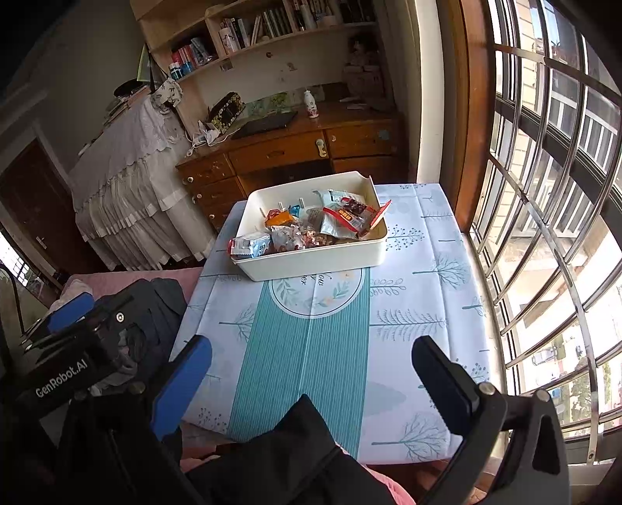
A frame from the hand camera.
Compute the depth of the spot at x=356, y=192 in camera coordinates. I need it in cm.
Around 60.0 centimeters.
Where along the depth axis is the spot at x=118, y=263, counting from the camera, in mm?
Around 1788 millimeters.
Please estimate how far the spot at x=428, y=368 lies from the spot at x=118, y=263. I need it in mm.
Around 2603 millimeters.
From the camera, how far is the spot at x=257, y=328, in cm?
Around 45.8 centimeters.
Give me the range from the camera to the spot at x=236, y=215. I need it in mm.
Around 711 millimeters.
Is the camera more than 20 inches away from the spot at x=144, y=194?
Yes.
